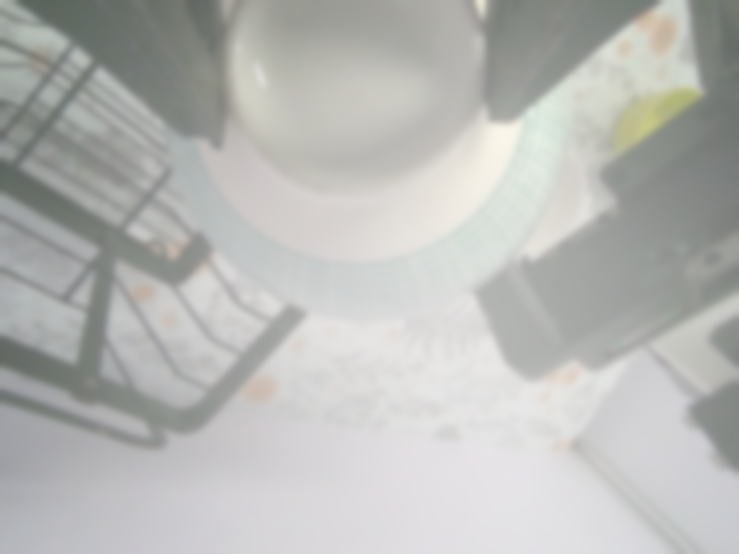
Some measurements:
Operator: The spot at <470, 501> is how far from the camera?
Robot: about 61.8 cm
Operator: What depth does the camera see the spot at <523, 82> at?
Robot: about 7.2 cm
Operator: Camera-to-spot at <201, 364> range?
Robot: about 51.1 cm
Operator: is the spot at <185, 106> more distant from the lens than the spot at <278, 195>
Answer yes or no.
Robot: no
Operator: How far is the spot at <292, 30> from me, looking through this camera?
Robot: about 8.7 cm
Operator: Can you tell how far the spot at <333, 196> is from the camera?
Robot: about 8.9 cm
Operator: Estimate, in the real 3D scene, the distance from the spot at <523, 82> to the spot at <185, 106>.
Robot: about 5.2 cm
